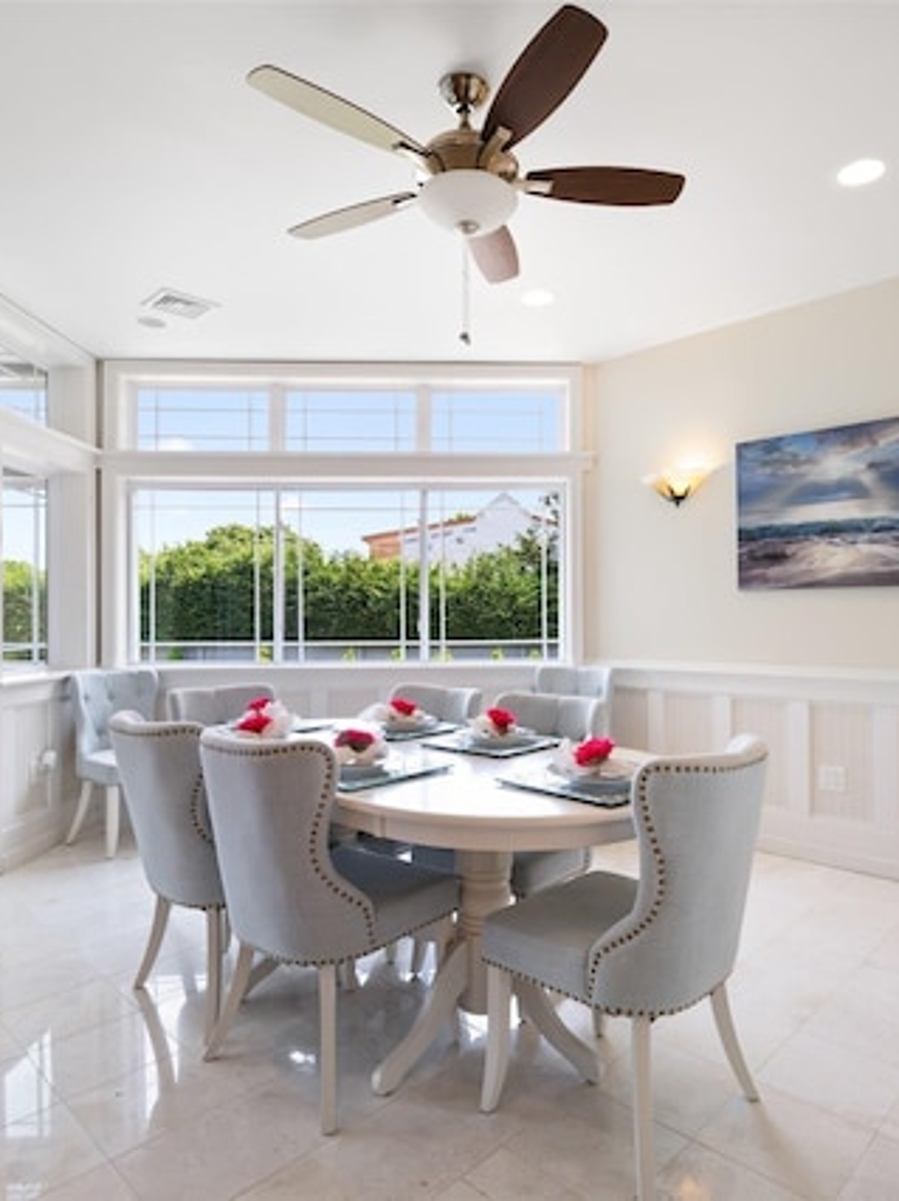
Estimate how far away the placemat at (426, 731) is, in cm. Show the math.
Edge pixels: (384, 736), (458, 729)
True size ≈ 29.7 cm
Apparent size = √((458 − 384)² + (736 − 729)²) = 74 px
Focal length ≈ 760 px
Distance from the camera = focal length × true size ÷ apparent size = 760 × 29.7 ÷ 74 = 305.0 cm
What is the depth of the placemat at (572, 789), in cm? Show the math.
Edge pixels: (497, 781), (630, 793)
True size ≈ 37.2 cm
Apparent size = √((630 − 497)² + (793 − 781)²) = 134 px
Distance from the camera = focal length × true size ÷ apparent size = 760 × 37.2 ÷ 134 = 211.0 cm
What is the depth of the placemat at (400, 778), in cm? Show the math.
Edge pixels: (336, 783), (447, 772)
True size ≈ 33.8 cm
Apparent size = √((447 − 336)² + (783 − 772)²) = 112 px
Distance from the camera = focal length × true size ÷ apparent size = 760 × 33.8 ÷ 112 = 229.4 cm
